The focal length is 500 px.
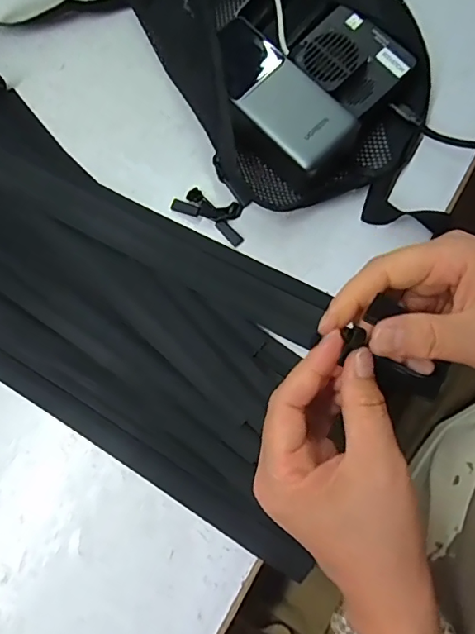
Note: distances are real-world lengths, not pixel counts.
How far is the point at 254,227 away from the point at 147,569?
0.826 feet

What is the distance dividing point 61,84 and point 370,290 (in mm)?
323

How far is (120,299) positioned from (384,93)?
24.7 cm

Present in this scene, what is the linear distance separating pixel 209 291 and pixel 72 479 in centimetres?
16.3

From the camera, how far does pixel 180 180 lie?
39.1cm

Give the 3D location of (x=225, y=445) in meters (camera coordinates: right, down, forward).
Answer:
(-0.008, 0.086, 0.336)

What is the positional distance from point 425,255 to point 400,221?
5.19 inches

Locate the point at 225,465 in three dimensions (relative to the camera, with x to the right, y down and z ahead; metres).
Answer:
(-0.009, 0.099, 0.335)

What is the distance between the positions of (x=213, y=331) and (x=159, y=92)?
206 mm

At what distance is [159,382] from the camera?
13.63 inches

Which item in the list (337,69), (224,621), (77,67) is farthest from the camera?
(77,67)

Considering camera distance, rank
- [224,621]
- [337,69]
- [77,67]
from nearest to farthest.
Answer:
1. [224,621]
2. [337,69]
3. [77,67]

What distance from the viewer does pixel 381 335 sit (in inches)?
9.66

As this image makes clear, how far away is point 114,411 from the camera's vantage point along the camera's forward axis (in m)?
0.347

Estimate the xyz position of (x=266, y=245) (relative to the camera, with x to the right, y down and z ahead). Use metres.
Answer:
(0.022, -0.055, 0.382)

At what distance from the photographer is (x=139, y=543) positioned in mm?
334

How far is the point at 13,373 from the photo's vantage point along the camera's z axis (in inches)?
13.99

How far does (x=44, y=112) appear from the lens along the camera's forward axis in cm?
40.1

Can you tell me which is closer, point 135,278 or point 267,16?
point 135,278

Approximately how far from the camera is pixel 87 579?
0.327 meters

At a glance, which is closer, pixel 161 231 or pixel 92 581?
pixel 92 581

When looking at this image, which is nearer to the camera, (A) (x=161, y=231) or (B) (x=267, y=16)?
(A) (x=161, y=231)

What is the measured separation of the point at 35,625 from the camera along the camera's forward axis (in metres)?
0.322
